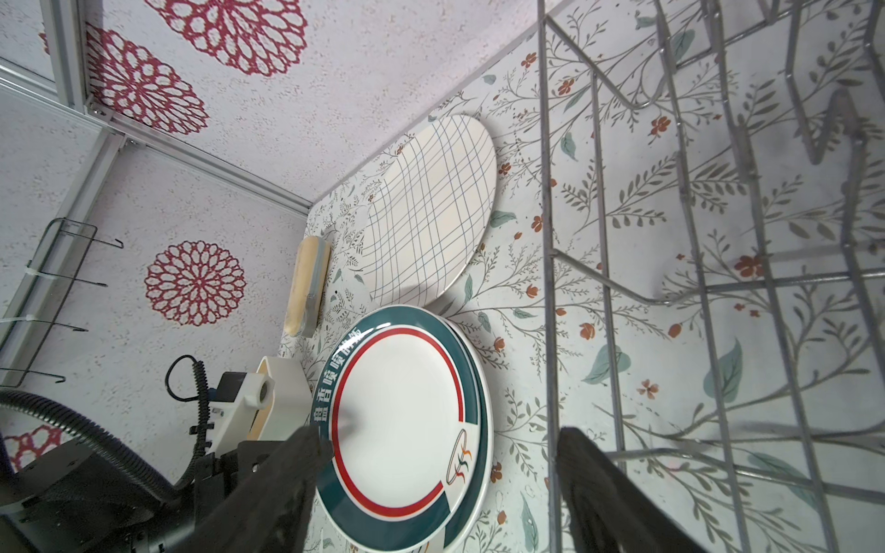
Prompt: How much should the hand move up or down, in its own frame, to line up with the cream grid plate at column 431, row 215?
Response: 3.3 centimetres down

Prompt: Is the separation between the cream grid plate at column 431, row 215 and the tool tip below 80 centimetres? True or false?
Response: true

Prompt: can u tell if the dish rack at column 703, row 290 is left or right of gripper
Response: right

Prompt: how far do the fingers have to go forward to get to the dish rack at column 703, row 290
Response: approximately 9.2 centimetres

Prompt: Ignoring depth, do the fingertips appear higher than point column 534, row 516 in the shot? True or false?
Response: true

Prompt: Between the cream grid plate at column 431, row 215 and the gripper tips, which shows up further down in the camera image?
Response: the gripper tips

